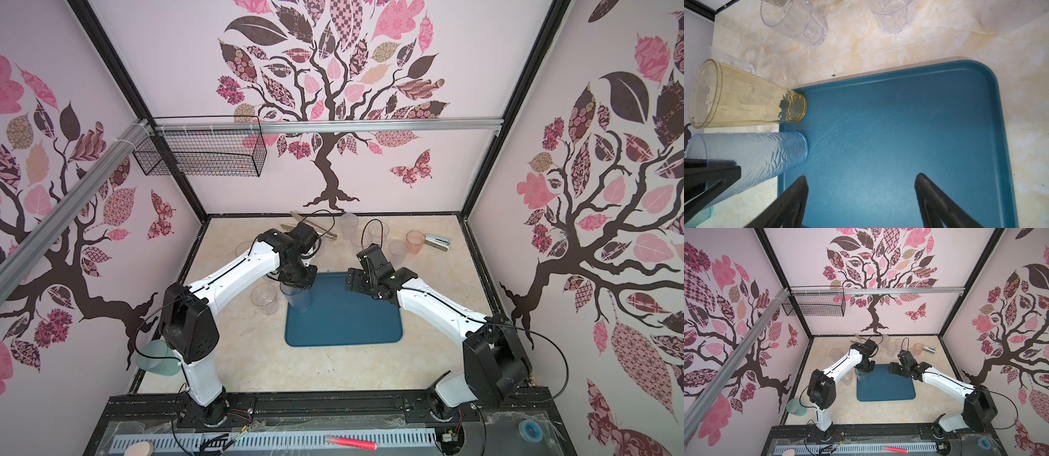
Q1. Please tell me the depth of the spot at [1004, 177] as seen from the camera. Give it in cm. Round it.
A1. 15

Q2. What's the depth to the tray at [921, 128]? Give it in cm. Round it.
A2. 19

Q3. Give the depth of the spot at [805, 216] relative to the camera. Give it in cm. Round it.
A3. 26

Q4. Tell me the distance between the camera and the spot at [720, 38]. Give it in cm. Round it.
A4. 46

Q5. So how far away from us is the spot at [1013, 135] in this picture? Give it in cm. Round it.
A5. 16

